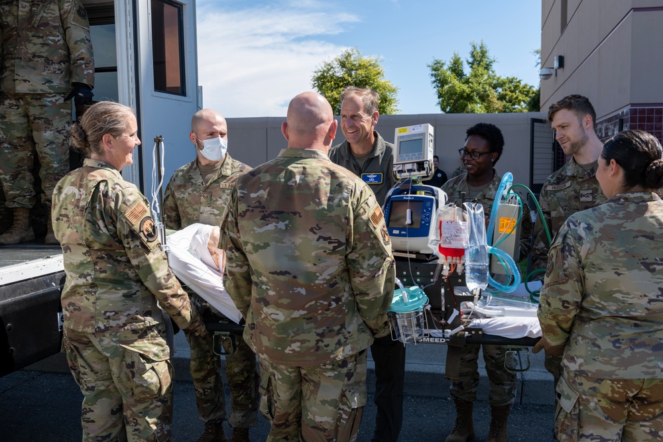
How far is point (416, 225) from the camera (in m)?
2.56
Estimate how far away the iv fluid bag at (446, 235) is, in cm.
245.3
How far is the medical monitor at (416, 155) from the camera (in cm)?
271.9
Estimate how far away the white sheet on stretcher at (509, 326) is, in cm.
248.8
